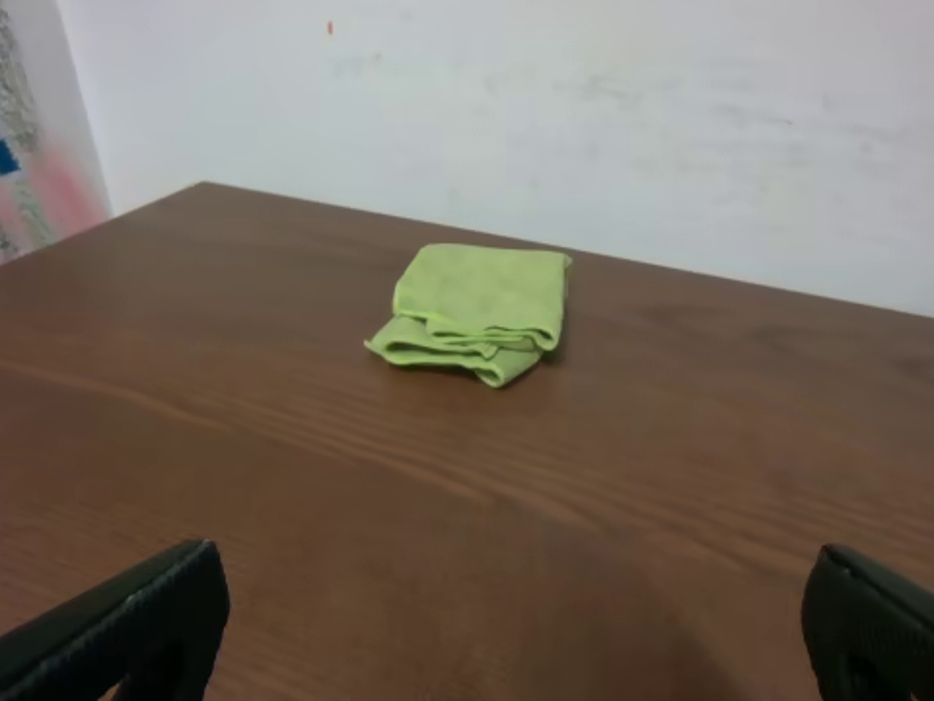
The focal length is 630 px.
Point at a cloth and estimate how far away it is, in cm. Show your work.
Position in the image: (471, 308)
Edges: (392, 305), (562, 323)
Apparent size = √((562 - 392)² + (323 - 305)²) = 171 px
Actual size ≈ 12.1 cm
Depth = focal length · actual size / apparent size = 630 · 12.1 / 171 = 44.6 cm
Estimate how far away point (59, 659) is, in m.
0.062
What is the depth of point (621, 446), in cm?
38.5
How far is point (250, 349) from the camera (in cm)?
44.3
